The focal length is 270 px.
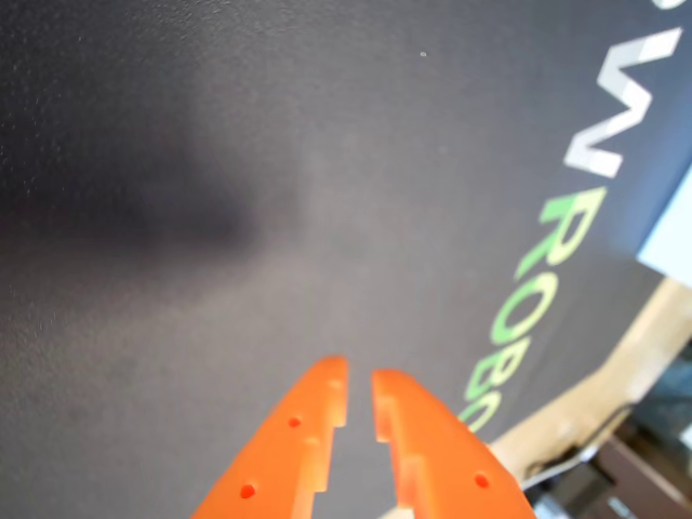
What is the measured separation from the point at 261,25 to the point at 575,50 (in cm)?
21.1

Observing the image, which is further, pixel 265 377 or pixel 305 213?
pixel 265 377

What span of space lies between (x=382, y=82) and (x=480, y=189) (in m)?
0.11

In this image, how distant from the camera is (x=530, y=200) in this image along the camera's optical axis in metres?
0.22

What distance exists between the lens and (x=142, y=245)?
4.28 inches

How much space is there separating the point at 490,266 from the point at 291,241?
0.18 metres

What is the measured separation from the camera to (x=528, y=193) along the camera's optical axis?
21.4 cm

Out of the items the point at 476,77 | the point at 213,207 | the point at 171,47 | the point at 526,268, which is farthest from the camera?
the point at 526,268

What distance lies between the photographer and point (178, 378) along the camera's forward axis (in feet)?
0.47

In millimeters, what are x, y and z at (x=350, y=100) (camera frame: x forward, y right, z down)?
(123, 6, -74)

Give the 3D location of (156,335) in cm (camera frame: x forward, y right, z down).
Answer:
(12.7, -8.7, 3.6)

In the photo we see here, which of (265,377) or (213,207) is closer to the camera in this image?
(213,207)

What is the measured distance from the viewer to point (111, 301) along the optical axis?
112 mm

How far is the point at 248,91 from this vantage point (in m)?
0.10

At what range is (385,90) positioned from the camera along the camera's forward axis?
0.421 ft

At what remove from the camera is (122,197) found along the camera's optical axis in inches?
3.92

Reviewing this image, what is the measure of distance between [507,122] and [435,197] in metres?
0.07

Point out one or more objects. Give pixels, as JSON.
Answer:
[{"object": "logo", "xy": [541, 271]}]
